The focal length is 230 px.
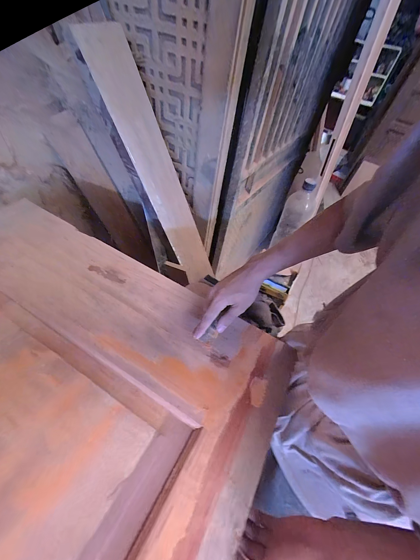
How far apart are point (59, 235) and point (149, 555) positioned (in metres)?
0.619

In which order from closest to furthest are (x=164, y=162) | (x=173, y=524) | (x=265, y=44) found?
1. (x=173, y=524)
2. (x=265, y=44)
3. (x=164, y=162)

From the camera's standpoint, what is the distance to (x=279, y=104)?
2.854ft

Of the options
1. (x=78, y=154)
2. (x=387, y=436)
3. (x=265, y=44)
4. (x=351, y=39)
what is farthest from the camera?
(x=351, y=39)

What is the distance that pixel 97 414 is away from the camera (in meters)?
0.349

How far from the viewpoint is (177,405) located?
0.368m

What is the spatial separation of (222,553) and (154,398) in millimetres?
197

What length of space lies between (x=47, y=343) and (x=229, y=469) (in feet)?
1.207

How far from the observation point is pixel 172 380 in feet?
1.276

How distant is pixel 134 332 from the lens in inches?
17.18

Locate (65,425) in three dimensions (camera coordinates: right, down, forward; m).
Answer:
(-0.213, 0.216, 0.335)

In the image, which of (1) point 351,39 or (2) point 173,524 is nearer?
(2) point 173,524

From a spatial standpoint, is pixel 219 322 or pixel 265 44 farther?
pixel 265 44

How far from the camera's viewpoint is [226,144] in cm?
77.2

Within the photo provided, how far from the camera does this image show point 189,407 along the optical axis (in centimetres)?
36.6

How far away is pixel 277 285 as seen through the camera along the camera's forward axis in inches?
23.43

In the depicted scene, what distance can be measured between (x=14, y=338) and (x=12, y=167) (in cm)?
74.0

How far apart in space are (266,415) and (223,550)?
164mm

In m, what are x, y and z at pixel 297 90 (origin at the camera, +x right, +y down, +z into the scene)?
(0.371, -0.806, 0.962)

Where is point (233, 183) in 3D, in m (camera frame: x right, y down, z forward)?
(0.091, -0.373, 0.879)

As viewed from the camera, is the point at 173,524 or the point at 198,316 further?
the point at 198,316

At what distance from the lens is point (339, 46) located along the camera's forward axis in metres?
1.086

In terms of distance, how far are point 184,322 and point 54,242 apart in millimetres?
400
